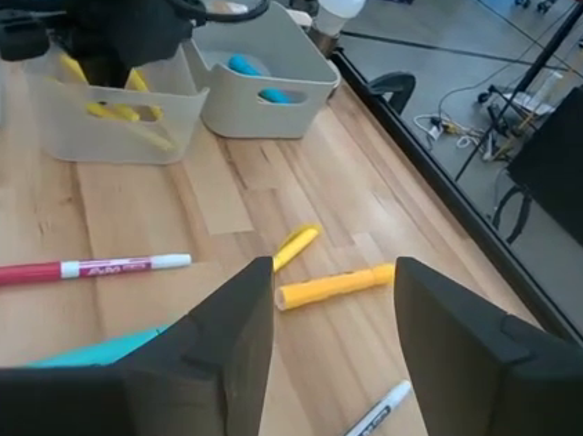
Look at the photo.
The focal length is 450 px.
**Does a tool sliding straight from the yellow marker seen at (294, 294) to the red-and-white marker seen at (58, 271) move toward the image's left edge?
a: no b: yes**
b

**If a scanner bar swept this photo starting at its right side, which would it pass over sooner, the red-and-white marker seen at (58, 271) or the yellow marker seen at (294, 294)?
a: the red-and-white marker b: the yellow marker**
b

